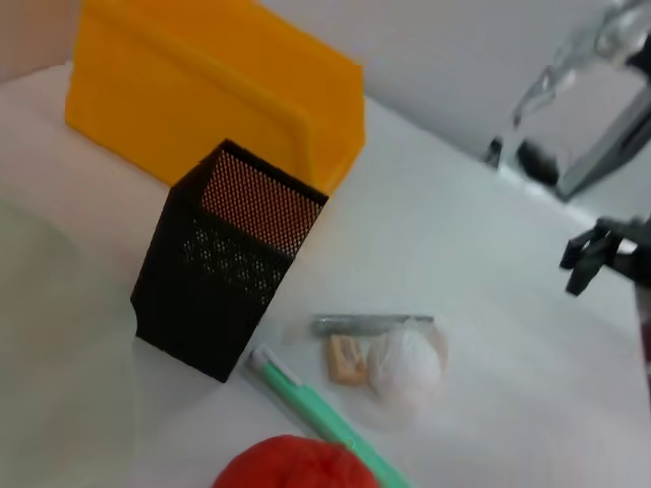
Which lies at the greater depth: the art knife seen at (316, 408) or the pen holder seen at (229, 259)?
art knife
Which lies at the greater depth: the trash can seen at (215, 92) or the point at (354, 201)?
point at (354, 201)
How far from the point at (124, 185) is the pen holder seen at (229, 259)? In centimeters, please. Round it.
19
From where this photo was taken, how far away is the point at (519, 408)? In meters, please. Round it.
0.47
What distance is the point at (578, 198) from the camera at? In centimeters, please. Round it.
201
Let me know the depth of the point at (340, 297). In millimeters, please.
473
